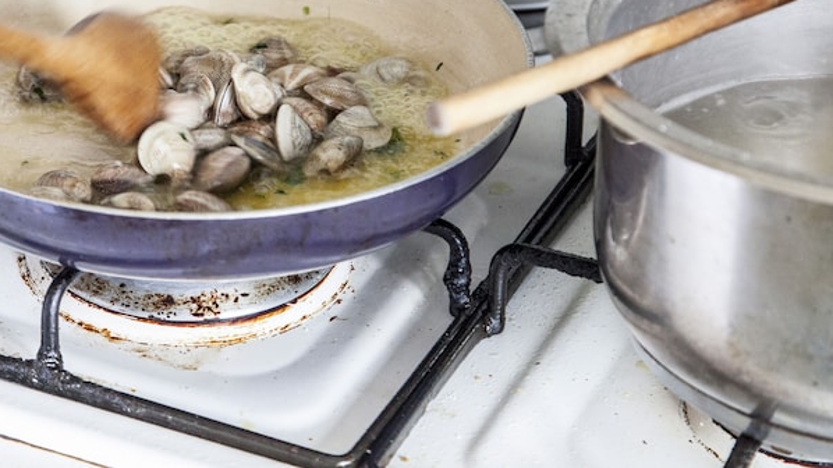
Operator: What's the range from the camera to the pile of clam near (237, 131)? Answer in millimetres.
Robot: Close to 876 millimetres.
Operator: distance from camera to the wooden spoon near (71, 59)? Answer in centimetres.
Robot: It's roughly 85.6 centimetres from the lens.
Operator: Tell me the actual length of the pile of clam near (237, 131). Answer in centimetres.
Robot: I make the pile of clam near (237, 131) about 16.5 centimetres.
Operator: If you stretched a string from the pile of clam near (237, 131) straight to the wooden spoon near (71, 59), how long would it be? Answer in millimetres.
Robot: It comes to 76 millimetres.
